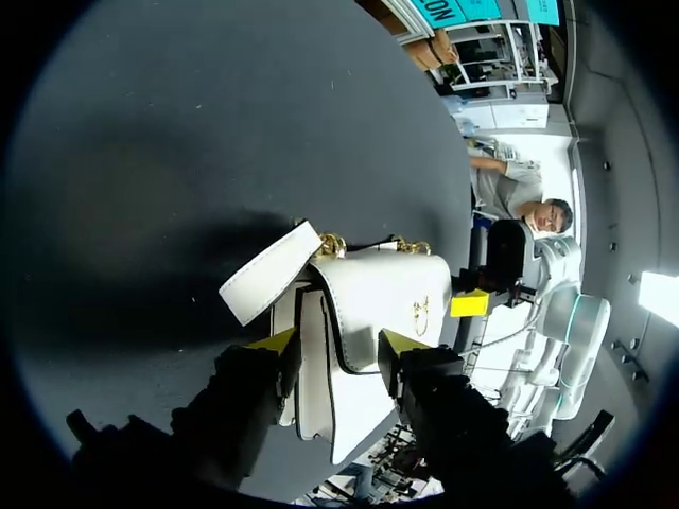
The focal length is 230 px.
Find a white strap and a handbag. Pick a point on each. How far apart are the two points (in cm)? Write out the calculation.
White strap: at (250, 291), depth ≈ 8.4 cm
Handbag: at (343, 294), depth ≈ 10.1 cm
Offset in the image plane ≈ 3.7 cm
Depth offset = 10.1 - 8.4 = 1.7 cm
Distance = sqrt(offset in the image plane^2 + depth offset^2) = sqrt(3.7^2 + 1.7^2) = 4.1 cm
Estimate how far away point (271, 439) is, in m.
0.135
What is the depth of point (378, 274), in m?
0.126
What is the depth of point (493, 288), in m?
0.229
